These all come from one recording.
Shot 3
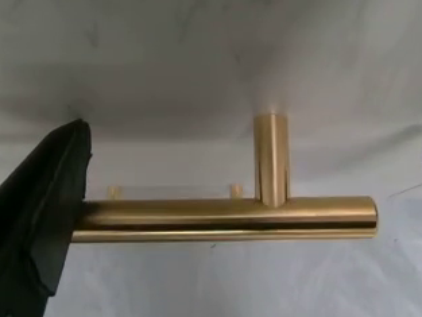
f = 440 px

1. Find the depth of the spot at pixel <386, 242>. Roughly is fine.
530 mm.
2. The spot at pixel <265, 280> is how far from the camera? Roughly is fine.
526 mm.
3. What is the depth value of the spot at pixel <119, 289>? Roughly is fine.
529 mm.
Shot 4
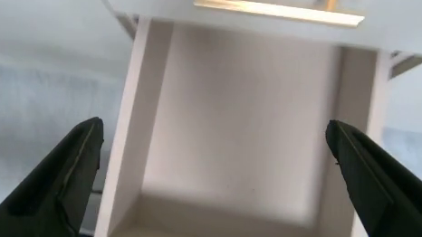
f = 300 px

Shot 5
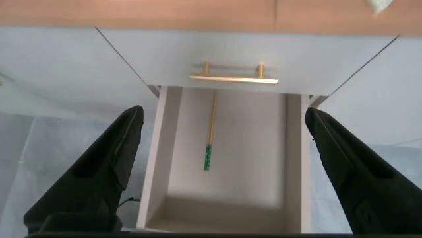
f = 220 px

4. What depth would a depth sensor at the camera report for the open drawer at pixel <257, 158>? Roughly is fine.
626 mm.
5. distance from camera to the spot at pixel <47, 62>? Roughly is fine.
429 mm.
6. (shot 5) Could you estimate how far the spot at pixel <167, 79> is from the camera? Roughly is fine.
454 mm.
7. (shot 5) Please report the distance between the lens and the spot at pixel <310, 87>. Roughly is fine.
420 mm.
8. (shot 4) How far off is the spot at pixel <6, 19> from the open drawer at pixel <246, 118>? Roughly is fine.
446 mm.
